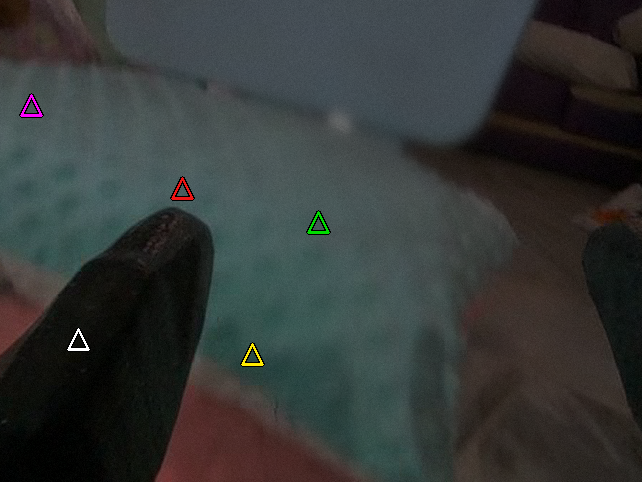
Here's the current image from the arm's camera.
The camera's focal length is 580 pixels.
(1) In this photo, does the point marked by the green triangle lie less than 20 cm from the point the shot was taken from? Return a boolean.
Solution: false
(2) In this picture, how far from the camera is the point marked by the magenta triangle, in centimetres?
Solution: 30.2
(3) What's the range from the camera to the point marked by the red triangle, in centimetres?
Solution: 25.8
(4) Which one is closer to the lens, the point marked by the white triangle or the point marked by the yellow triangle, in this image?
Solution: point marked by the white triangle
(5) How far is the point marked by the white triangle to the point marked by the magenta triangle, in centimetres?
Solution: 27.7
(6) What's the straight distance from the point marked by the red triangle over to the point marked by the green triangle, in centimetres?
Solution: 6.2
